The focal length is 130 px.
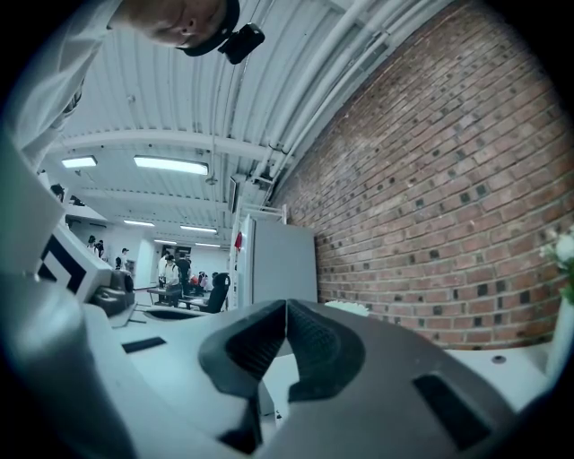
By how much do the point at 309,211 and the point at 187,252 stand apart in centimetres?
453.6

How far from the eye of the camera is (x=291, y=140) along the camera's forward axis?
1.294m

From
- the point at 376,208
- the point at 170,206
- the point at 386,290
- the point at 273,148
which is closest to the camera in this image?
the point at 386,290

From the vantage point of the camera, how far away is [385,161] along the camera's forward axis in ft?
2.039

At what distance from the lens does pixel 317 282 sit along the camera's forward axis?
1061 millimetres

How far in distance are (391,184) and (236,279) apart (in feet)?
4.428

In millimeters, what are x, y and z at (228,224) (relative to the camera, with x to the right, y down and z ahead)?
(-1836, -187, 3991)

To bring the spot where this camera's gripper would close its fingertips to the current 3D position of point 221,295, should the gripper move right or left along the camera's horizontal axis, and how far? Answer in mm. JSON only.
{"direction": "left", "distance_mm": 740}

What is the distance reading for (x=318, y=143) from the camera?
1.268 meters

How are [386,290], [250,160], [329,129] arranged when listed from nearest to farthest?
[386,290] < [329,129] < [250,160]

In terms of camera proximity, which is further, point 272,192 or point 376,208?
point 272,192

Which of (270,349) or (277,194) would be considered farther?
(277,194)

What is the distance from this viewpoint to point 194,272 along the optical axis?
152.37 inches

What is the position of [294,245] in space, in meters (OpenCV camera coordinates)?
(0.052, 0.107, 0.983)

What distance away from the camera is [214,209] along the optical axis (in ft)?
10.800

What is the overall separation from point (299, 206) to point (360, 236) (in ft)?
2.893

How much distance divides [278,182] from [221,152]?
108.0cm

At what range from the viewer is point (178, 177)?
218.5cm

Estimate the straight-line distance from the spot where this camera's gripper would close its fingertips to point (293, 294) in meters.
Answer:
0.856

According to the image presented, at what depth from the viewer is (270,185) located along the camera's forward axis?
210.6cm

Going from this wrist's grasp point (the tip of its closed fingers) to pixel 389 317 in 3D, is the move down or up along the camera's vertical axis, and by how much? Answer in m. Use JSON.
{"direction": "down", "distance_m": 0.376}

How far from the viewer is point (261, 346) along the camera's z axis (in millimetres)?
66

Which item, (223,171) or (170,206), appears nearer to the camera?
(223,171)

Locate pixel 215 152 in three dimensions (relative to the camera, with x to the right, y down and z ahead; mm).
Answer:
(-1116, -1211, 1790)

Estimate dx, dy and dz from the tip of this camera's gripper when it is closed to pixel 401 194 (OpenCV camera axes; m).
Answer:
(0.570, -0.234, 0.435)

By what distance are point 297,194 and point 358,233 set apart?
1.000 meters

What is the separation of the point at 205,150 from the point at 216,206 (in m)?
1.670
